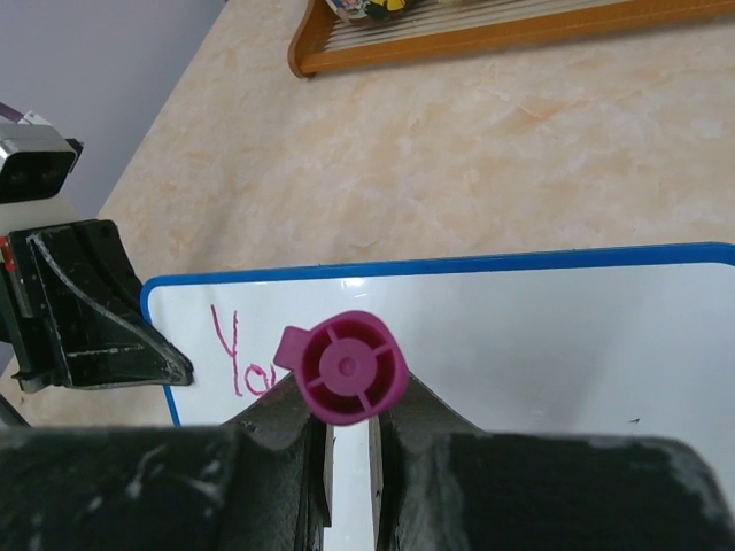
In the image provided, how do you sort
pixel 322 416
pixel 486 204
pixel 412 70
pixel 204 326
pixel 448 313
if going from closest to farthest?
pixel 322 416, pixel 448 313, pixel 204 326, pixel 486 204, pixel 412 70

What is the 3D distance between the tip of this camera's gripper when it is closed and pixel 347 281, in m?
0.056

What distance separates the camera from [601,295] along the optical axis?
0.496 feet

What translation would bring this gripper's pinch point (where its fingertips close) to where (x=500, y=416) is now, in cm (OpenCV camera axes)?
(5.7, 3.5, 3.3)

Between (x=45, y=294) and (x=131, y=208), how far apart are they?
1.249ft

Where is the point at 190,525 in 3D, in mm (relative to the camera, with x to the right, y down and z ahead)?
(-12, 16, 29)

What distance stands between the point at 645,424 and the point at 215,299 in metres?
0.207

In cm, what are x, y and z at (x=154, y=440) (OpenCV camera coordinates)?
(-1.6, 1.2, 3.3)

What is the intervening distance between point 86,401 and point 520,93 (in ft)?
1.757

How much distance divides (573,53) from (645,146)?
11.4cm

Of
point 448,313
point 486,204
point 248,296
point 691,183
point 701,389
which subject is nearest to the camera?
point 701,389

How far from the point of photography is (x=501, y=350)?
0.175 m

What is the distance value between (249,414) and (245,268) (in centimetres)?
38.5

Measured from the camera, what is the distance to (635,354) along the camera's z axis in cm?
15.0

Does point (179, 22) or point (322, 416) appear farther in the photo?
point (179, 22)

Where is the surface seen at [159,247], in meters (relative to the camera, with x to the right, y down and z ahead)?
(-0.250, -0.038, 0.537)

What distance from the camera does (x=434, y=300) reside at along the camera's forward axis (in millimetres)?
182

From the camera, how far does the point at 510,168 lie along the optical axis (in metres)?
0.358

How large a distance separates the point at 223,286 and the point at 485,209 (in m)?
0.211

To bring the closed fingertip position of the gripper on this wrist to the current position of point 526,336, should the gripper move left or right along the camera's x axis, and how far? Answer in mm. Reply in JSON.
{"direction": "right", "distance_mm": 63}

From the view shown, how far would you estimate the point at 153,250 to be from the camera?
1.771ft

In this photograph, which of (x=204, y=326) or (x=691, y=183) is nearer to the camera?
(x=204, y=326)

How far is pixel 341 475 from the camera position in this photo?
0.249 meters

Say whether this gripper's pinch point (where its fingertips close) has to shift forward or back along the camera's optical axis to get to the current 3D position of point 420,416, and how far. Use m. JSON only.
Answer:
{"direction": "back", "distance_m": 0.062}

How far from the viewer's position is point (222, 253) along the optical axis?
47.9 cm

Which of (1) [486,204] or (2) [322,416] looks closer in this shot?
(2) [322,416]

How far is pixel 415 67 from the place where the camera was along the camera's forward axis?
45.4 cm
